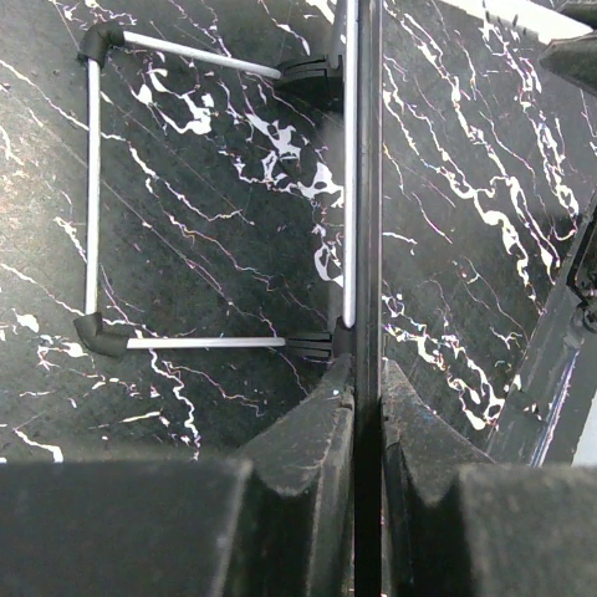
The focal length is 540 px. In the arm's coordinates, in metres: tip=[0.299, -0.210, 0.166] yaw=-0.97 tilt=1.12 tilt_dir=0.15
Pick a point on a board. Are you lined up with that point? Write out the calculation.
Board: pixel (367, 185)
Going straight down, the gripper lands at: (161, 355)
Gap right in the picture ≈ -0.022 m (as if seen from straight overhead; perspective puts the point's pixel right of the landing spot)
Gap up in the picture ≈ 0.042 m
Picture right, in the arm's axes = (cos(yaw), sin(yaw)) = (cos(-0.97), sin(-0.97)) = (0.565, -0.825)
Picture up, in the arm's axes = (-sin(yaw), cos(yaw)) = (0.825, 0.565)
Move = gap right × picture right + gap up × picture up = -0.022 × (0.565, -0.825) + 0.042 × (0.825, 0.565) = (0.022, 0.042) m
New position = tip + move = (0.299, -0.210) + (0.022, 0.042) = (0.321, -0.168) m
Distance to move = √(0.022² + 0.042²) = 0.047 m
Lined up (within 0.02 m)? 0.047 ≥ 0.02, so no
